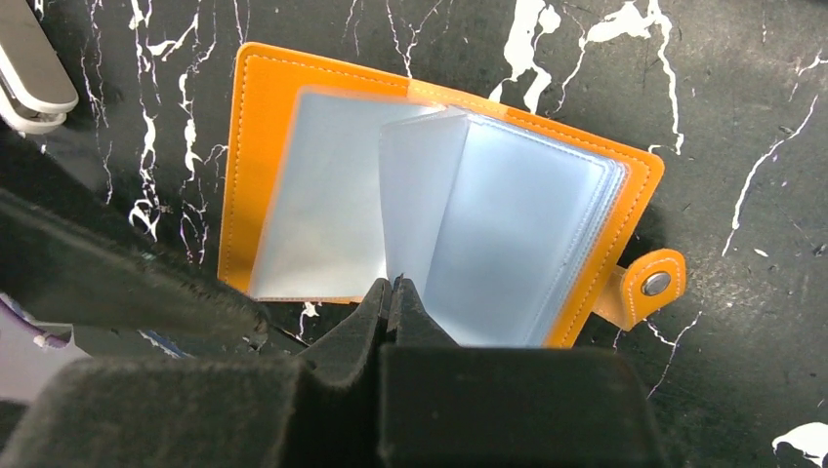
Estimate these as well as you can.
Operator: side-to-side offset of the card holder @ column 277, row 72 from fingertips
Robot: It comes to 35 mm left.
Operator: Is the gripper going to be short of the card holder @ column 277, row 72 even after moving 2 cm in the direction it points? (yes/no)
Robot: yes
